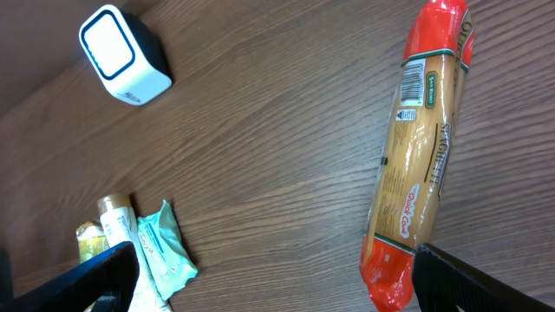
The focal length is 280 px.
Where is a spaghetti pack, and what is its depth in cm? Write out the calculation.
Location: (421, 156)
Edges: (383, 147), (447, 161)
Size in pixels = sqrt((447 - 383)^2 + (161 - 147)^2) = 66 px
Physical size ≈ 6.0 cm
Distance from the camera = focal length * physical size / size in pixels = 280 * 6.0 / 66 = 25.5 cm
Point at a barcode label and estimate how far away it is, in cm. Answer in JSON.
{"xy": [409, 90], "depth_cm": 27.2}
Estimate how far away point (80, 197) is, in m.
0.534
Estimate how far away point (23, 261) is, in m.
0.588
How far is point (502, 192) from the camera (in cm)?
27.7
